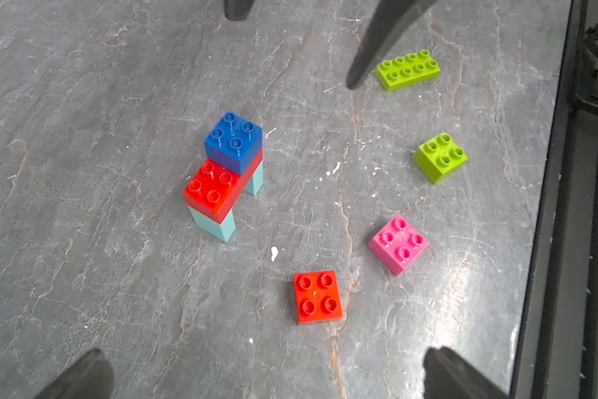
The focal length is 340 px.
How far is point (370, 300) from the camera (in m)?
0.263
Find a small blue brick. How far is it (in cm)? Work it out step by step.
Position in the image: (235, 140)
Endpoints: (220, 164), (246, 121)
Apparent size = √((246 - 220)² + (164 - 121)²) = 50 px
Actual size ≈ 3.5 cm
Distance = focal length · actual size / apparent size = 340 · 3.5 / 50 = 23.8 cm
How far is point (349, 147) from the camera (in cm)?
33.1
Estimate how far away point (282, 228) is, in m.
0.291
